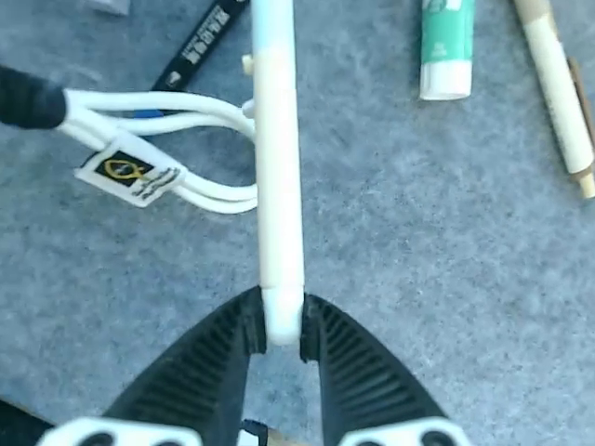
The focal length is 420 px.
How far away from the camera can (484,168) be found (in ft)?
0.601

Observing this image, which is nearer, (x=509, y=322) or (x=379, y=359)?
(x=379, y=359)

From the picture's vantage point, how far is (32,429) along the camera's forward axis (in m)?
0.201

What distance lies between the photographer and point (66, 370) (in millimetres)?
197

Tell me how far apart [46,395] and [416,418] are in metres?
0.193

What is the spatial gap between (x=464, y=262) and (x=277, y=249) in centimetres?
10.6

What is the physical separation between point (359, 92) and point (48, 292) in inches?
6.47

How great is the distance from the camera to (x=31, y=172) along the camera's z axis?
18.2cm

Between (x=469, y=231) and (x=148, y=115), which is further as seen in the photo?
(x=469, y=231)

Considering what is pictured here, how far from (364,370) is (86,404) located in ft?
0.548

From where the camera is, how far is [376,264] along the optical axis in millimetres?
190

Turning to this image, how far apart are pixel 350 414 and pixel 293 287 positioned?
0.148 ft

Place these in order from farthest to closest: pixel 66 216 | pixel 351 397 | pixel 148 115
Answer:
pixel 66 216
pixel 148 115
pixel 351 397

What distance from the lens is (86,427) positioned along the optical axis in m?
0.072

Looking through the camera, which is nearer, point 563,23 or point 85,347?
point 563,23

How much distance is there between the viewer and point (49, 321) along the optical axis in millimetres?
193

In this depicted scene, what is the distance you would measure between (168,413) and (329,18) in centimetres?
15.4

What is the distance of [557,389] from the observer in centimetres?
20.2

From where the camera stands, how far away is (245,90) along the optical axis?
0.175 meters

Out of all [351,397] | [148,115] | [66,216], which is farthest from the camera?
[66,216]

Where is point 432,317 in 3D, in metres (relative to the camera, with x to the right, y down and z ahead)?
(0.058, 0.043, 0.195)

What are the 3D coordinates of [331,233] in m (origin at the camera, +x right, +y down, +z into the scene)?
(0.010, 0.005, 0.187)

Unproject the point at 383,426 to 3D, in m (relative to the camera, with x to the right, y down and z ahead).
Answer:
(0.014, 0.038, 0.079)
